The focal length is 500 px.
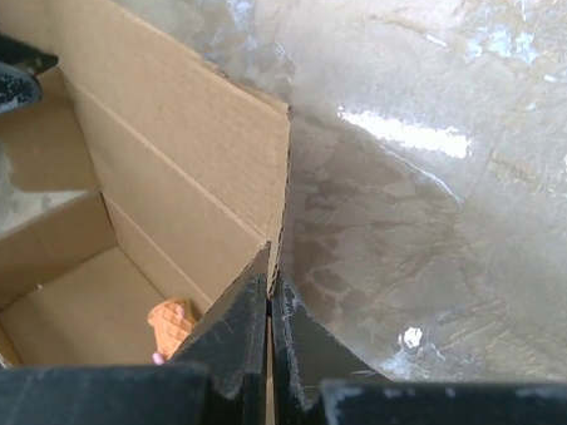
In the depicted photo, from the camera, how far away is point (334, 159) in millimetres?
254

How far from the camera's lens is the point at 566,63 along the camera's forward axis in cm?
19.6

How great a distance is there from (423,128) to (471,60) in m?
0.035

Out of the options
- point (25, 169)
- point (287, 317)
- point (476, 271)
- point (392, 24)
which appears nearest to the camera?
point (287, 317)

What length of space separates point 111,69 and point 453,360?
18.7 centimetres

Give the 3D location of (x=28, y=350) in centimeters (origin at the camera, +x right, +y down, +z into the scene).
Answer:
(-14.7, 7.9, 27.8)

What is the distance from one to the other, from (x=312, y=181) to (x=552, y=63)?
0.391 ft

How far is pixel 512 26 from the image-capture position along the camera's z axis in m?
0.209

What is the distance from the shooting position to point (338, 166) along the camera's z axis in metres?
0.252

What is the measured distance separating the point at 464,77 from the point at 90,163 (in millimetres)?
206

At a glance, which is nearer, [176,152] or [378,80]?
[176,152]

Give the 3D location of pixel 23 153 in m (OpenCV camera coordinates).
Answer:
(-0.141, -0.032, 0.263)

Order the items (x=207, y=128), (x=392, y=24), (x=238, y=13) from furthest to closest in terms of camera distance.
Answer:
(x=238, y=13) → (x=392, y=24) → (x=207, y=128)

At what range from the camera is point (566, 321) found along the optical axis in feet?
0.611

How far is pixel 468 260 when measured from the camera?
0.210 metres

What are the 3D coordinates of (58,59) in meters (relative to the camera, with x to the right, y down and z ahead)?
(-0.111, -0.075, 0.241)

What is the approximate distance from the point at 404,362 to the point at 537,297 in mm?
63

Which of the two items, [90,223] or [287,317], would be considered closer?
[287,317]

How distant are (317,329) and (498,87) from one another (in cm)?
16.0

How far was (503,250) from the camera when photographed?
20.2 centimetres

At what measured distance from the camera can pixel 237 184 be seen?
0.523 feet

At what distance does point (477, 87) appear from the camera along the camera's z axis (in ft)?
0.705

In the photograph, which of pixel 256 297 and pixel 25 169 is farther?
pixel 25 169
